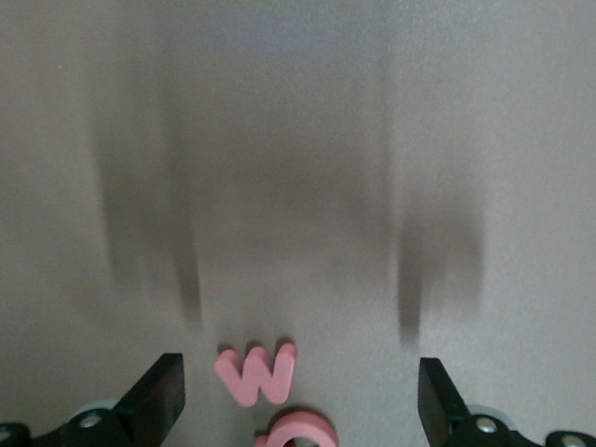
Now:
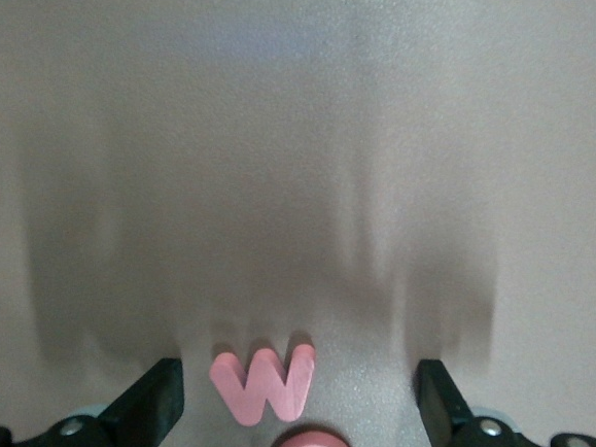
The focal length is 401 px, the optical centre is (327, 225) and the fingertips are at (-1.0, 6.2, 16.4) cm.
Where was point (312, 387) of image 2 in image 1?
[297, 377]
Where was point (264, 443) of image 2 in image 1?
[263, 419]
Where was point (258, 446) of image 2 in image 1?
[260, 421]
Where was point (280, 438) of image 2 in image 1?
[275, 415]
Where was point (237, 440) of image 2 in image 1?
[242, 416]
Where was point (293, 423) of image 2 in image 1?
[284, 405]
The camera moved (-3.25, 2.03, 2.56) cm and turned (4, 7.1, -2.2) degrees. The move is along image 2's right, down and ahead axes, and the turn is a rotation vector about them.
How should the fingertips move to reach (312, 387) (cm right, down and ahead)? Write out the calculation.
Match in image 1: (297, 377)
Lens distortion: small
Corrected for the turn = (297, 377) rotated by (-4, -7.1, 2.2) degrees = (238, 411)
Parallax in x = 238 - 312 = -74 px
Pixels from centre = 238 - 327 = -89 px
Depth = (focal length × move right - pixels from centre × move ahead) / parallax = (401 × (-3.25) - (-89) × 2.56) / (-74) = (-1303.25 - (-227.84)) / (-74) = -1075.41 / (-74) = 14.5 cm
Right of the camera = (x - centre x) × depth / focal length = (312 - 327) × 14.5 / 401 = -0.5 cm
Down from the camera = (y - centre y) × depth / focal length = (387 - 225) × 14.5 / 401 = 5.9 cm
From the fingertips = (right, down, depth) - fingertips = (-0.5, 5.9, 14.5) - (-1.0, 6.2, 16.4) = (0.5, -0.3, -1.9) cm
Is that point where the fingertips would close? yes
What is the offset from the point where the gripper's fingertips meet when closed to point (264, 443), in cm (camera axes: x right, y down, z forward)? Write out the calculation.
Match in image 1: (263, 419)
Lens distortion: small
Corrected for the turn = (263, 419) rotated by (-4, -7.1, 2.2) degrees = (199, 458)
Parallax in x = 199 - 264 = -65 px
Pixels from centre = 199 - 327 = -128 px
Depth = (focal length × move right - pixels from centre × move ahead) / parallax = (401 × (-3.25) - (-128) × 2.56) / (-65) = (-1303.25 - (-327.68)) / (-65) = -975.57 / (-65) = 15.0 cm
Right of the camera = (x - centre x) × depth / focal length = (264 - 327) × 15.0 / 401 = -2.4 cm
Down from the camera = (y - centre y) × depth / focal length = (443 - 225) × 15.0 / 401 = 8.2 cm
From the fingertips = (right, down, depth) - fingertips = (-2.4, 8.2, 15.0) - (-1.0, 6.2, 16.4) = (-1.4, 2.0, -1.4) cm
Is that point where the fingertips would close? no
